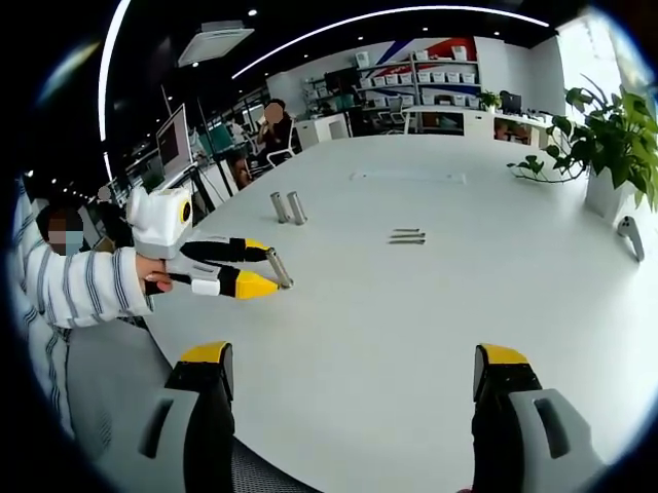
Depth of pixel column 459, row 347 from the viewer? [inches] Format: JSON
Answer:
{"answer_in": 7.0}
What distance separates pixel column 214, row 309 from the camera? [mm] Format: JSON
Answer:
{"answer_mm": 288}
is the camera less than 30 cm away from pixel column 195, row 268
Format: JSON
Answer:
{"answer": true}
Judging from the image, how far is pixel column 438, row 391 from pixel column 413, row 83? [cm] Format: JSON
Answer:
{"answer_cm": 541.3}
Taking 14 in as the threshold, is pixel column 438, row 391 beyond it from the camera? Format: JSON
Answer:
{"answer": false}
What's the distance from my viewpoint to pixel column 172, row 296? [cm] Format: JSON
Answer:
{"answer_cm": 33.6}
